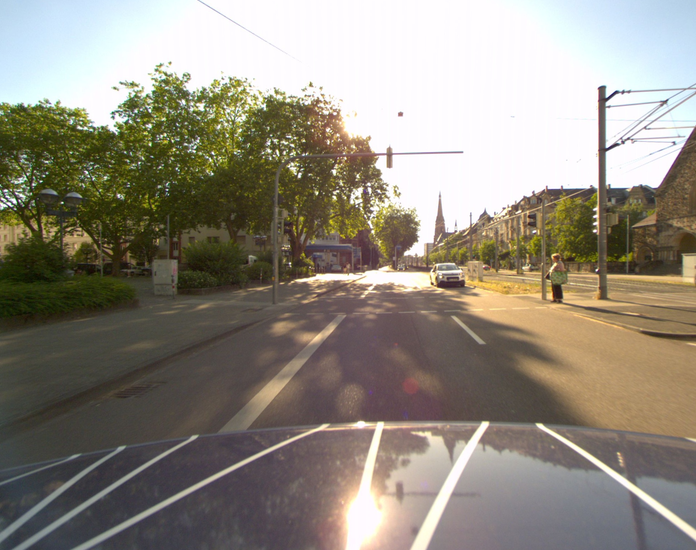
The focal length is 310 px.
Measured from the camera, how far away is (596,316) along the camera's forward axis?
7.62m

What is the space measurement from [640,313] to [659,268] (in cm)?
3909

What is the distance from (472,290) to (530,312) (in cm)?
765

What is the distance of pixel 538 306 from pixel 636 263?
4887 cm

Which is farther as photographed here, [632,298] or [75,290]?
[632,298]

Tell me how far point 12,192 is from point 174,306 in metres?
42.1

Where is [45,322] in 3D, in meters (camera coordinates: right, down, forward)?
(-7.21, 1.13, 8.41)

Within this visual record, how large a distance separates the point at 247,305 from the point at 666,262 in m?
47.2

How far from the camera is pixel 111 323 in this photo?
29.4 ft

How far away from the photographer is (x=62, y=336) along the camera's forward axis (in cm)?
748

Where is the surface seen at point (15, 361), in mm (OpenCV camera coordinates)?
(-5305, 1384, 5695)

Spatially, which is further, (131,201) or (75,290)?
(131,201)

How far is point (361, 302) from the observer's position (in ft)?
43.4

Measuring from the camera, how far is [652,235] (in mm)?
38941

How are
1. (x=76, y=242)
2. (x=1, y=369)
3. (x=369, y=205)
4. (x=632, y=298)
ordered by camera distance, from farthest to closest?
(x=76, y=242) → (x=369, y=205) → (x=632, y=298) → (x=1, y=369)

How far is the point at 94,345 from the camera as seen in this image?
655 cm

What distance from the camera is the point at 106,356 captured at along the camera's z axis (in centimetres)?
586

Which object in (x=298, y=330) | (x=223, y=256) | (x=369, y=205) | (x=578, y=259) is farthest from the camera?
(x=578, y=259)

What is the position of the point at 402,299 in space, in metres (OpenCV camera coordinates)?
(2.53, 1.10, 13.70)

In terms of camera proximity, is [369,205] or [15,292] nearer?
[15,292]

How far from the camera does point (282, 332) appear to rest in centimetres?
787

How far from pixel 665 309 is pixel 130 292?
1668cm

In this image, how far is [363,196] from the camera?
35.6 meters
